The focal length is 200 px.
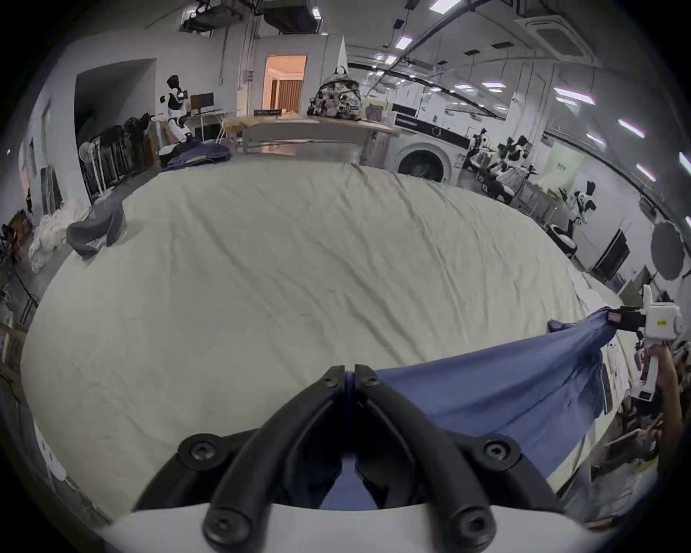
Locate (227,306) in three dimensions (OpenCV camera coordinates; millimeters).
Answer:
(-154, 39, 239)

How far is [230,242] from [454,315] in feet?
1.31

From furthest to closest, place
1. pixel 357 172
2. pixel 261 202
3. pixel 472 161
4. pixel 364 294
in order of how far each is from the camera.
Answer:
1. pixel 472 161
2. pixel 357 172
3. pixel 261 202
4. pixel 364 294

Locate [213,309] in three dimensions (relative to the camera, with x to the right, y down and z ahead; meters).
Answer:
(-0.173, 0.043, 0.230)

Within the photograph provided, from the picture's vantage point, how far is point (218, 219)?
1.170 feet

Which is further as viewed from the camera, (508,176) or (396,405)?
(508,176)

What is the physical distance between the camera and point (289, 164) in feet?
2.17

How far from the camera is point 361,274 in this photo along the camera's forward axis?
32.8 centimetres

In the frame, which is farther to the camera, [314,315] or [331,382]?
[314,315]

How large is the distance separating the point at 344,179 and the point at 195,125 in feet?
17.43

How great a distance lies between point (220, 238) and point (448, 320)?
16.33 inches

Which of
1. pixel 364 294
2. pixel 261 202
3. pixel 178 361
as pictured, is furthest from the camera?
pixel 261 202

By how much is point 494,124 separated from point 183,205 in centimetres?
778.8

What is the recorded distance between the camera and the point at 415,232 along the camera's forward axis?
453 millimetres

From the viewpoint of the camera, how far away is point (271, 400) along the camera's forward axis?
17.7cm

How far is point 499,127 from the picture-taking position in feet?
13.15

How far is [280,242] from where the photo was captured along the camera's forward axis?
1.123ft

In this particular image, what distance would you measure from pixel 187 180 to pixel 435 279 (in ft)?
2.44

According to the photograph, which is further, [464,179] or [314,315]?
[464,179]

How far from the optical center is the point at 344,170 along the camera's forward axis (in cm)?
69.5

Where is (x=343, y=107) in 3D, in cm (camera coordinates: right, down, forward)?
(-1.3, -92.1, 86.5)

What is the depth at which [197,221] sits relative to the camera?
0.34 m

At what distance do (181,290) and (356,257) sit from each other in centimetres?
28.7
